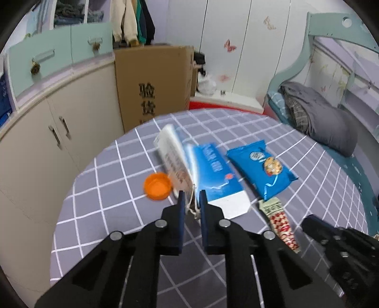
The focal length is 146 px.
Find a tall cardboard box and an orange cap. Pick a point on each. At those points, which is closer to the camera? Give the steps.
Tall cardboard box: pixel (151, 88), depth ≈ 76.4 cm
Orange cap: pixel (157, 186), depth ≈ 15.4 cm
Depths: 15.4 < 76.4
Answer: orange cap
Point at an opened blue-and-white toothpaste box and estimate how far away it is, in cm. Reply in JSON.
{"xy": [213, 175], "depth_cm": 15.7}
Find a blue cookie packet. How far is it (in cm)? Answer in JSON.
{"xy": [263, 165], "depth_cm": 17.0}
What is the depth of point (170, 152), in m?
0.155
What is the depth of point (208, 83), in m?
1.157
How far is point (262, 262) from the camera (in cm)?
5.2
